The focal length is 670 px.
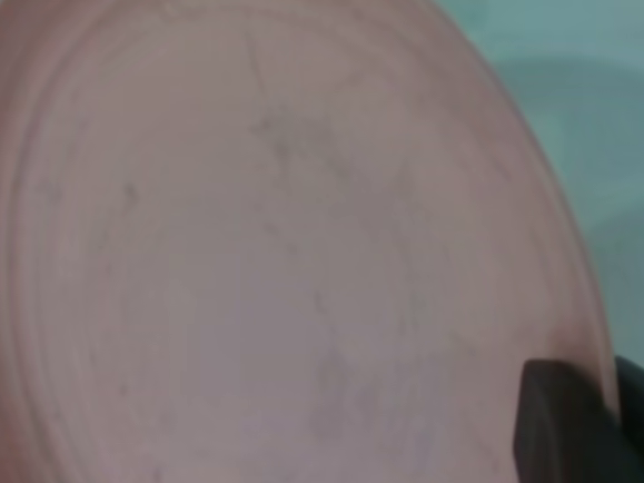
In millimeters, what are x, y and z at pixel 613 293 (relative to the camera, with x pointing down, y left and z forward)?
(18, -98, 233)

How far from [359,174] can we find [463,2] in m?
0.169

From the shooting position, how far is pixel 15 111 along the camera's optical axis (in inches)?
7.54

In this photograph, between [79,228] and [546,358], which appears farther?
[79,228]

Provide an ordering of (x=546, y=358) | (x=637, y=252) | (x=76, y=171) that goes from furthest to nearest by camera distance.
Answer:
(x=637, y=252)
(x=76, y=171)
(x=546, y=358)

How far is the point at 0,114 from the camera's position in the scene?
0.192 metres

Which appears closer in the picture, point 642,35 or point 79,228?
point 79,228

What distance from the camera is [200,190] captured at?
6.53 inches

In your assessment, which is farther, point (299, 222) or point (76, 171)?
point (76, 171)

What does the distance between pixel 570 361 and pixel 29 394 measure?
0.154 metres

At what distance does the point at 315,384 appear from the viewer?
0.155 metres

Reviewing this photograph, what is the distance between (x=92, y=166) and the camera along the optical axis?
0.597 feet

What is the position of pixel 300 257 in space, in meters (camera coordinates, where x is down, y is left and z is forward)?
(0.004, 0.005, 0.154)

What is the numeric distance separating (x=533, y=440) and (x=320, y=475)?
0.064 meters

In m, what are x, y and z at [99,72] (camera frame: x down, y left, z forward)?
(-0.044, 0.058, 0.177)

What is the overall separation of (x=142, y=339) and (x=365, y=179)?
7.8 centimetres

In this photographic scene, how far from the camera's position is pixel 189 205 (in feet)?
0.551

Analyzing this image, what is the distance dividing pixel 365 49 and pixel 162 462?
11.8 cm

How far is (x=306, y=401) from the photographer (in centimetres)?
15.7

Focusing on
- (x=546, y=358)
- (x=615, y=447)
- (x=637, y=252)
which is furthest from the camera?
(x=637, y=252)

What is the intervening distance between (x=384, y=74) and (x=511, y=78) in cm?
14.3

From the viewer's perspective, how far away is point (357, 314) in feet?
0.486

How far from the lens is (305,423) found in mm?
158
